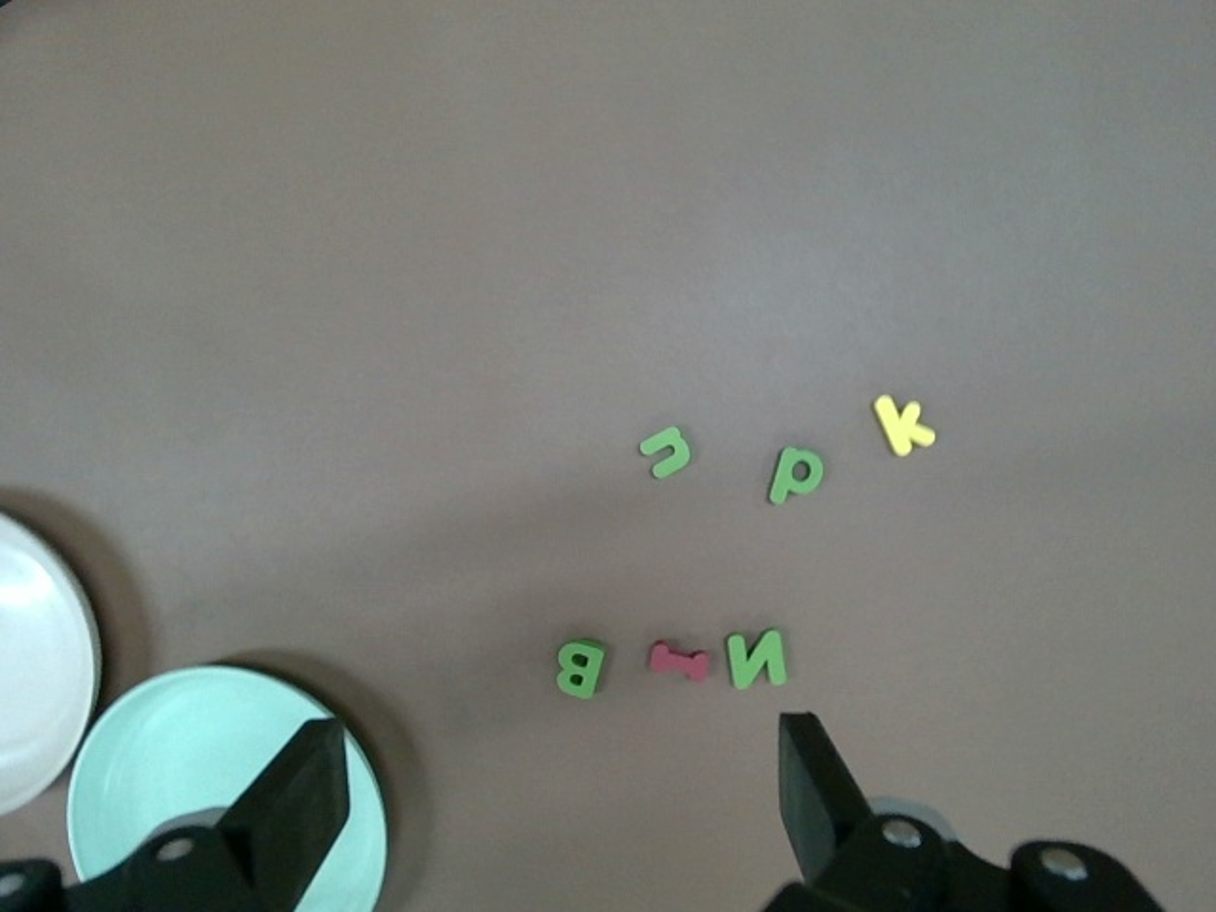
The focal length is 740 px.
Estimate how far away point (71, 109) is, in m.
0.43
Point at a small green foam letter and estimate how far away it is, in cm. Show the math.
Pixel: (787, 483)
Opposite edges: (773, 473), (820, 483)
Apparent span = sqrt((820 - 773)^2 + (483 - 473)^2) = 48 px
Actual span ≈ 2.6 cm
Distance = focal length * actual span / apparent span = 740 * 2.6 / 48 = 40.1 cm
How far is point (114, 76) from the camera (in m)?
0.43
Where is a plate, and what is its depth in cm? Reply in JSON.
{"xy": [187, 740], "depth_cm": 45.0}
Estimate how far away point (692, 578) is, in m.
0.42
